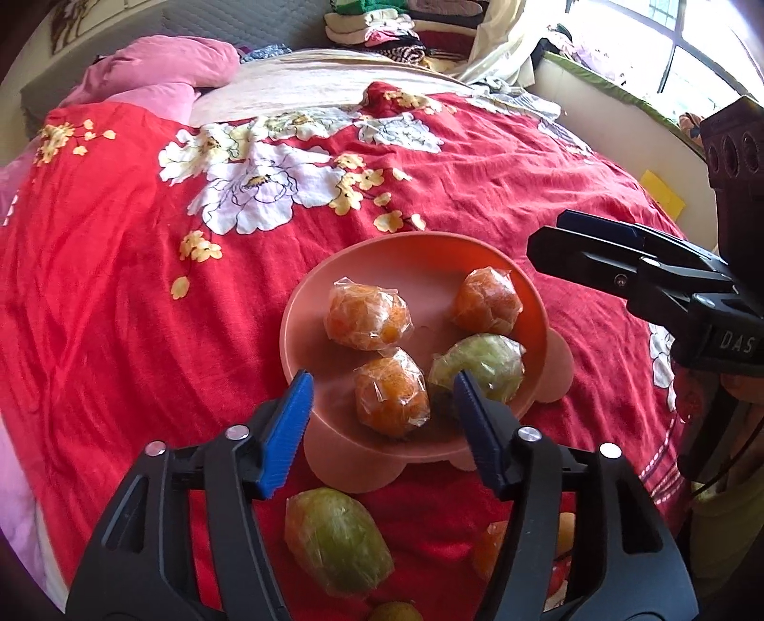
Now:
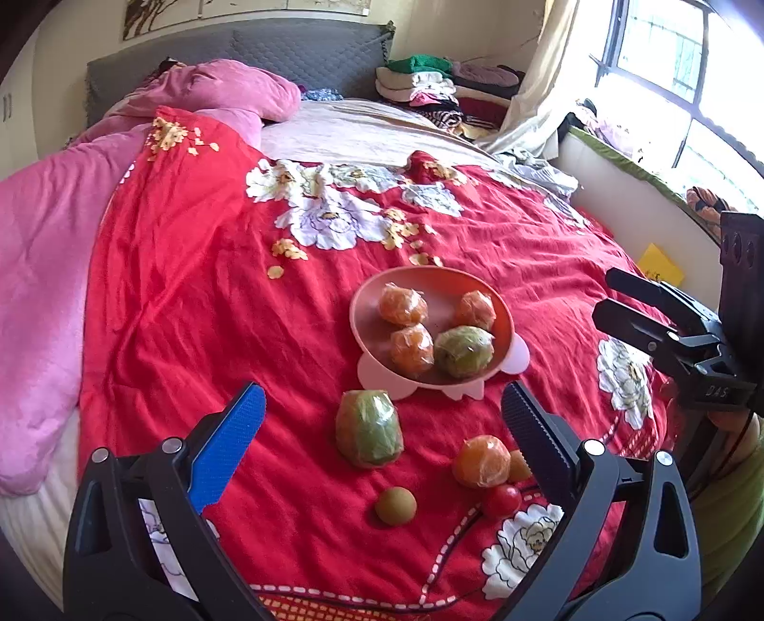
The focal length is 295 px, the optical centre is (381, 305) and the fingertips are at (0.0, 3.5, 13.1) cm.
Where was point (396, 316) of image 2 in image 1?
[355, 342]
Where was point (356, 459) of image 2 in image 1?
[324, 594]
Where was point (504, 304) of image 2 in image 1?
[527, 278]
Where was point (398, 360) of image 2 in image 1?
[369, 422]
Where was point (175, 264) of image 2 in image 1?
[72, 306]
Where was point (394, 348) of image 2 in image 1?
[359, 401]
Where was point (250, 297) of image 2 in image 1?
[148, 338]
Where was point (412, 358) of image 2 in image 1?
[392, 419]
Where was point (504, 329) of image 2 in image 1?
[534, 324]
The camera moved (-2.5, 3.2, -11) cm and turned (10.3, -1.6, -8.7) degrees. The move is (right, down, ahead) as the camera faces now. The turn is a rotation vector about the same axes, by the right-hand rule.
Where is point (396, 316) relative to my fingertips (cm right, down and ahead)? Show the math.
Match in image 1: (355, 342)
Lens distortion: small
With the camera's turn undone = (355, 342) rotated by (-10.3, 1.6, 8.7) degrees = (353, 393)
Disparity in y = 393 - 316 = 77 px
Pixels from centre = 393 - 305 = 88 px
Depth = (focal length * move down - pixels from centre * move ahead) / disparity = (295 * 3.2 - 88 * (-11)) / 77 = (944 - (-968)) / 77 = 1912 / 77 = 24.8 cm
Right of the camera = (x - centre x) * depth / focal length = (396 - 381) * 24.8 / 295 = 1.3 cm
Down from the camera = (y - centre y) * depth / focal length = (316 - 305) * 24.8 / 295 = 0.9 cm
Offset = (right, down, depth) - fingertips = (1.3, 0.9, 24.8) - (0.0, 3.5, 13.1) = (1.3, -2.6, 11.7) cm
Between the fingers? no
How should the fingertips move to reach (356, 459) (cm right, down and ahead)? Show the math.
Match in image 1: (324, 594)
Lens distortion: too large to triangulate
Estimated depth ~ 16.7 cm
Right of the camera ~ -1.6 cm
Down from the camera ~ 9.7 cm
Offset = (right, down, depth) - fingertips = (-1.6, 9.7, 16.7) - (0.0, 3.5, 13.1) = (-1.6, 6.2, 3.6) cm
Between the fingers? no
